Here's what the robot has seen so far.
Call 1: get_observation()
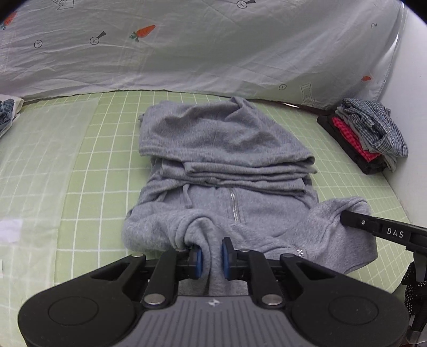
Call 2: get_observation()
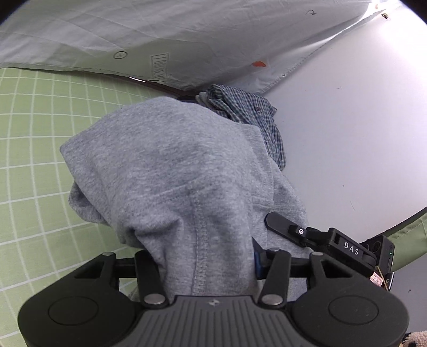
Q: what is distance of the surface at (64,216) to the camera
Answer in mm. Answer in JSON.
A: {"answer_mm": 190}
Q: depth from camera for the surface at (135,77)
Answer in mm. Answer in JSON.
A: {"answer_mm": 389}
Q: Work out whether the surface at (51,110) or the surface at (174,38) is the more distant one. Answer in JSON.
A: {"answer": "surface at (174,38)"}
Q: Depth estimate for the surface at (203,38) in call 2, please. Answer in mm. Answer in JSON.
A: {"answer_mm": 339}
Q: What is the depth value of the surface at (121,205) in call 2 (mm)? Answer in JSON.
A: {"answer_mm": 87}
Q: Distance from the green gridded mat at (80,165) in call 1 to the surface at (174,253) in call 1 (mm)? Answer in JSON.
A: {"answer_mm": 295}
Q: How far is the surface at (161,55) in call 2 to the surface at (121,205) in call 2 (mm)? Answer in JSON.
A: {"answer_mm": 412}
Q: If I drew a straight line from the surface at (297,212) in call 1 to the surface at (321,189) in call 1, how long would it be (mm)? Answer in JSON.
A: {"answer_mm": 123}
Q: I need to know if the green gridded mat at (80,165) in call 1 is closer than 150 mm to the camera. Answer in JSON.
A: {"answer": false}
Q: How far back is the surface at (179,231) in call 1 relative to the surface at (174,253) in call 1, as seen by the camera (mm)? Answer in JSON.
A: {"answer_mm": 33}
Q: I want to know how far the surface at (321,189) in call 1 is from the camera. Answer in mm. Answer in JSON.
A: {"answer_mm": 396}
